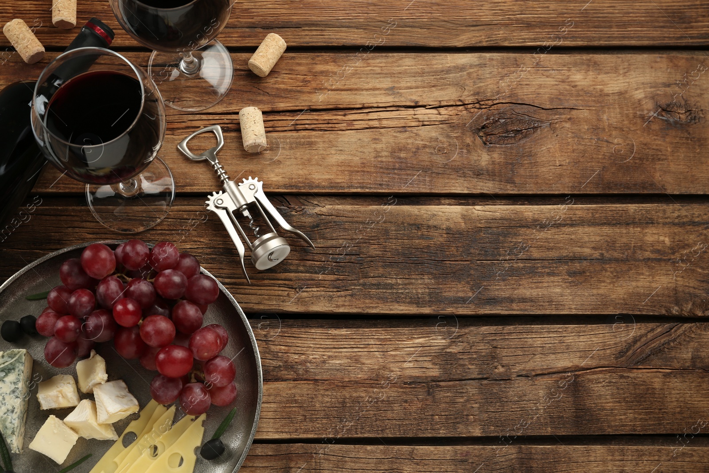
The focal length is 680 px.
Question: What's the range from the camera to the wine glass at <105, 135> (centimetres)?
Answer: It's about 54.5 cm away.

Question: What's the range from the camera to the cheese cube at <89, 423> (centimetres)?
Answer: It's about 56.7 cm away.

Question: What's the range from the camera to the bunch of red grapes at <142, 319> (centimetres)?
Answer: It's about 57.7 cm away.

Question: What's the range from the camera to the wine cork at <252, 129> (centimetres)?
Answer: It's about 66.7 cm away.

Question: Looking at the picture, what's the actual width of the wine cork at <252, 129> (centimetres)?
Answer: That'd be about 2.2 cm.

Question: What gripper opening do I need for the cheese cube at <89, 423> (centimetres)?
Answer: I'd estimate 3.0 cm.

